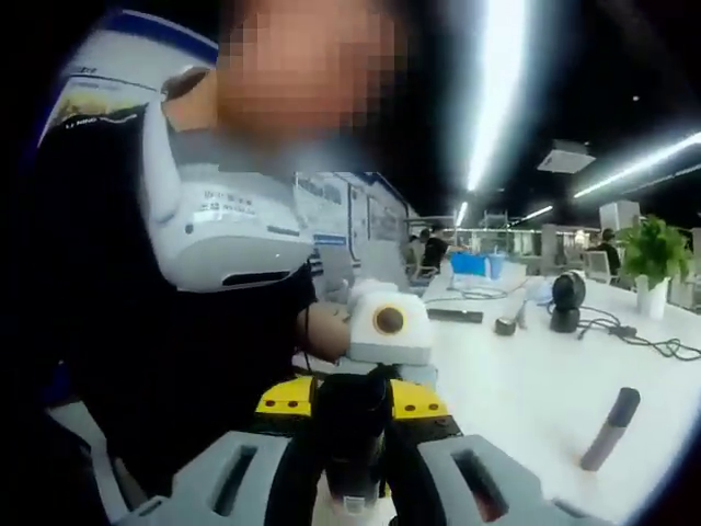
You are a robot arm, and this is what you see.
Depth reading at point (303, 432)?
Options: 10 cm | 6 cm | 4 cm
6 cm
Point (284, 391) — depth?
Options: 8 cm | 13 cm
8 cm
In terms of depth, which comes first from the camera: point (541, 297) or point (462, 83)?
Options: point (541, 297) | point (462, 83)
point (541, 297)
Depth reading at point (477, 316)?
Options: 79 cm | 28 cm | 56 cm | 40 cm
56 cm
